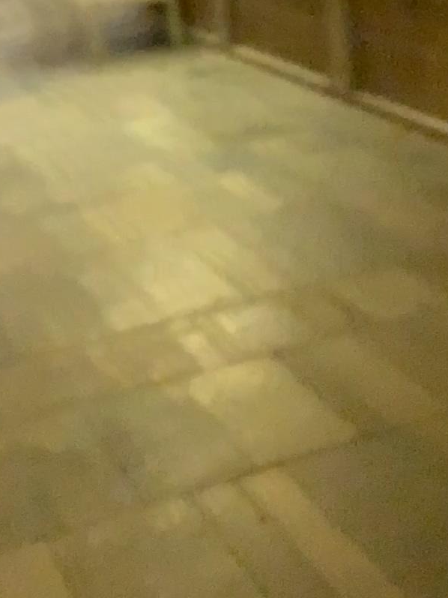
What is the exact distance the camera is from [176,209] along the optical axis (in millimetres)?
4035

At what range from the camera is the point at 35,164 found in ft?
15.2

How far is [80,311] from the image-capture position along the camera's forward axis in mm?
3382

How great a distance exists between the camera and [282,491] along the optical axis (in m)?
2.51

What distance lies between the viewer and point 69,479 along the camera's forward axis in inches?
103

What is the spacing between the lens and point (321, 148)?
4.47 m

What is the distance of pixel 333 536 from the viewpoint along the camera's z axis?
2.36 m

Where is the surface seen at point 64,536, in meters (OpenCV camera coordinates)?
(-0.31, 0.45, 2.42)

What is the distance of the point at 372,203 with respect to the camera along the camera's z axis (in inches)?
153

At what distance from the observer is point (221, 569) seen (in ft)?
7.52

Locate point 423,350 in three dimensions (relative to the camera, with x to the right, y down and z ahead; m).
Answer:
(0.47, 0.12, 2.99)
